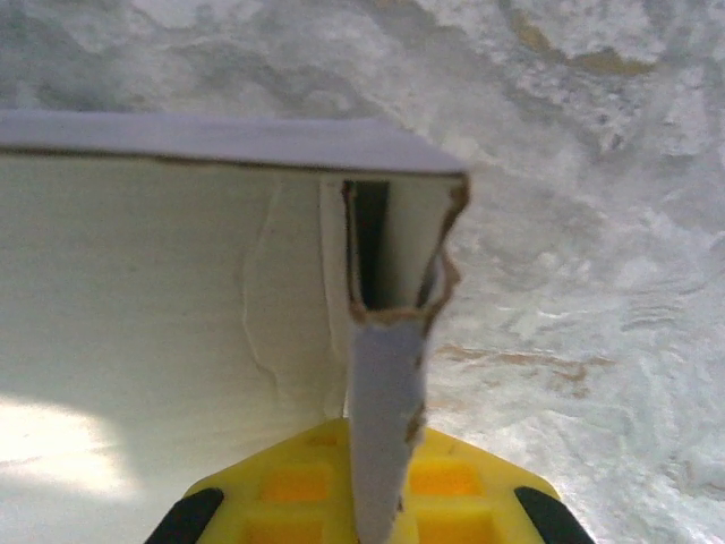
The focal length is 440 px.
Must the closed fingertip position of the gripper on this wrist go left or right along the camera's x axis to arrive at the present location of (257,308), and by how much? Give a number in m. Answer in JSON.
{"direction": "left", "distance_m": 0.024}

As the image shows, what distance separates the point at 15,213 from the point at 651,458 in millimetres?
188

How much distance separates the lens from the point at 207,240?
8.7 cm

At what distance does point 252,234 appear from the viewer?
0.088m

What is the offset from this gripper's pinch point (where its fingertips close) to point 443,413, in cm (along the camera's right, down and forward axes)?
(2.0, 0.3, 2.6)

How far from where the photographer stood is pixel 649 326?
12.4cm

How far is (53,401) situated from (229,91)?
7.7 centimetres

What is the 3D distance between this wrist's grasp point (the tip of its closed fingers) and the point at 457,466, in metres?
0.027

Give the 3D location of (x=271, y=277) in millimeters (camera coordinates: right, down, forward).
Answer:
(-20, 1, 94)

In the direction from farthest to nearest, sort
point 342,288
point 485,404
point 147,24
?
point 485,404
point 342,288
point 147,24

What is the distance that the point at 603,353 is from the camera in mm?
124

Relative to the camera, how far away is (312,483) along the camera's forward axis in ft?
0.237

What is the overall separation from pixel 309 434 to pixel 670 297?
0.105 metres

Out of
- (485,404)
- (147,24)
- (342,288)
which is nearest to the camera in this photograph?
(147,24)

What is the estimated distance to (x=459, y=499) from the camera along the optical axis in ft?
0.200

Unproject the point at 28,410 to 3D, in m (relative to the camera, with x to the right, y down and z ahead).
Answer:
(-0.073, 0.030, 0.096)

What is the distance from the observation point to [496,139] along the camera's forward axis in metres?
0.094

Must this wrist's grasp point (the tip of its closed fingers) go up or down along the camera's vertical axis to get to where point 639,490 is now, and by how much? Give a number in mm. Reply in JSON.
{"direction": "down", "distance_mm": 40}

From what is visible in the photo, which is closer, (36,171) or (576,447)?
(36,171)

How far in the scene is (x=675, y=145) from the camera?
4.09 inches

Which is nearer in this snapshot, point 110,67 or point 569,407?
point 110,67

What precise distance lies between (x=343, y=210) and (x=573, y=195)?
56 mm

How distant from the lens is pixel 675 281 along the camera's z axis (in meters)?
0.119

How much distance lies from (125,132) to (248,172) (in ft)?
0.071

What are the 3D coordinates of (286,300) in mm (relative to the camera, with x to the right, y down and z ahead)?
(-17, 6, 97)

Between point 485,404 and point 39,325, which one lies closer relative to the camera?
point 39,325
